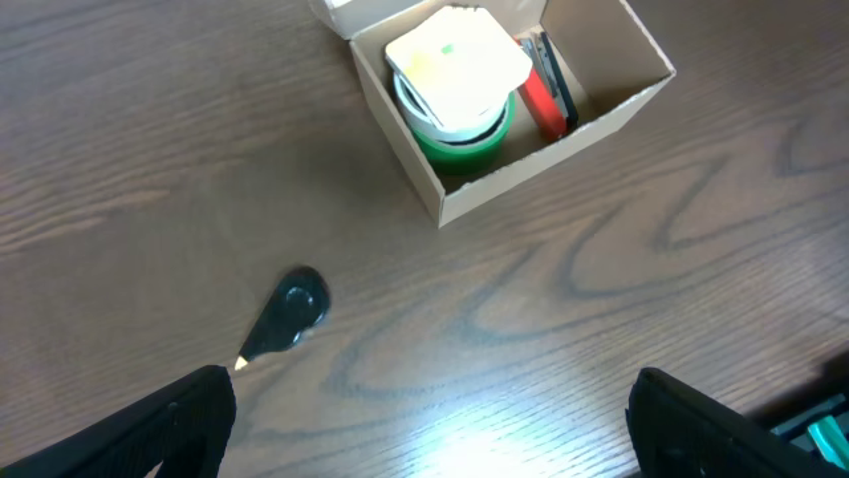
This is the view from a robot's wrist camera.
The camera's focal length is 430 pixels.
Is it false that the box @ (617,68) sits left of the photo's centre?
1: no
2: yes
2
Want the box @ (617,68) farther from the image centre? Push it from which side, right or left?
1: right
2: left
2
